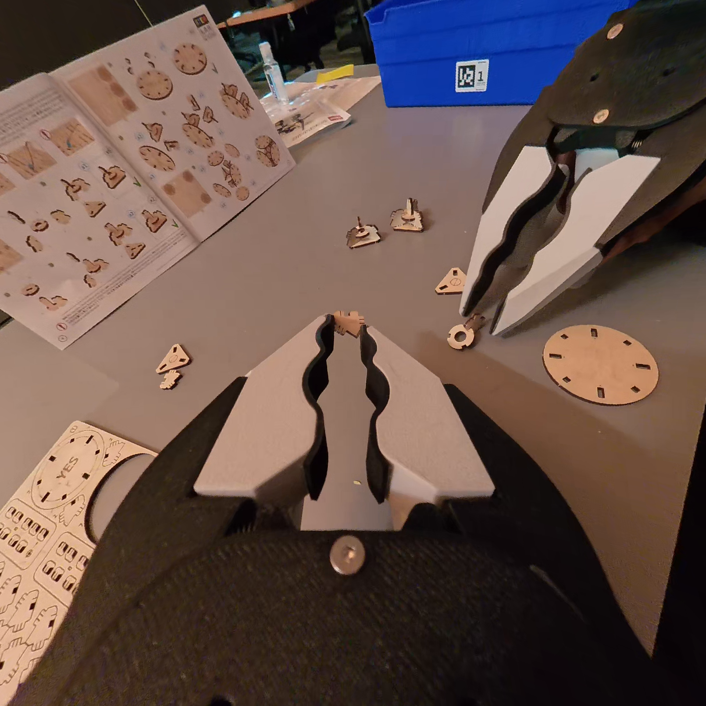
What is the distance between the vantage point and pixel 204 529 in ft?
0.188

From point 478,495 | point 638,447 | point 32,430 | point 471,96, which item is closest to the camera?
point 478,495

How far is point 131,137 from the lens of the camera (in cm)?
29.8

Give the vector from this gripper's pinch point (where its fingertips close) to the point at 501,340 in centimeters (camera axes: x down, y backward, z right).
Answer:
(0.6, -4.1, 9.7)

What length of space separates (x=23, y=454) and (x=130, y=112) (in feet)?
1.069

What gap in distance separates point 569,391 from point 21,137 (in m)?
0.462

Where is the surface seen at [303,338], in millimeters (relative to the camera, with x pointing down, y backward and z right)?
(-6, -116, -19)

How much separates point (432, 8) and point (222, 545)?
519 millimetres

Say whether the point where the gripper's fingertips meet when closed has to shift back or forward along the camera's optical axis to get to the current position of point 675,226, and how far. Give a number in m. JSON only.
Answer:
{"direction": "forward", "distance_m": 0.056}

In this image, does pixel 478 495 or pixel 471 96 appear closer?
pixel 478 495

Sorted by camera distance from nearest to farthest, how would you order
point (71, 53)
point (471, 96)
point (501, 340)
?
point (501, 340) → point (71, 53) → point (471, 96)

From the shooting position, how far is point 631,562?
0.123 m

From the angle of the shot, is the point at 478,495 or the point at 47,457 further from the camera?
the point at 47,457

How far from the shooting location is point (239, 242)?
336 millimetres

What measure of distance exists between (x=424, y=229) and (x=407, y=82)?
0.295 metres

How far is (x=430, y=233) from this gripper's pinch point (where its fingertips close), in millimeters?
166

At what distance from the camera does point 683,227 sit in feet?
0.673

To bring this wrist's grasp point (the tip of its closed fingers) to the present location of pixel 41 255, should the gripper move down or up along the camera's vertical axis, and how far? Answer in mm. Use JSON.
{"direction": "up", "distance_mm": 77}

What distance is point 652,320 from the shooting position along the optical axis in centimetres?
17.8

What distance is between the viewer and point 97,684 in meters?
0.038

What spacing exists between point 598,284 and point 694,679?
19.4 cm

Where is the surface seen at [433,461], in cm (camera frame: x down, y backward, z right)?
(2.6, -7.0, 1.9)

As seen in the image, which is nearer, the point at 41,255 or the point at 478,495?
the point at 478,495

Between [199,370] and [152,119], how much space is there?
0.902ft

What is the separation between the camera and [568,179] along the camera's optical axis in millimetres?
179

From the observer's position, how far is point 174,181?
326 mm

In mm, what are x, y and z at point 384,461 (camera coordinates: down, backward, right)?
(26, -71, 8)
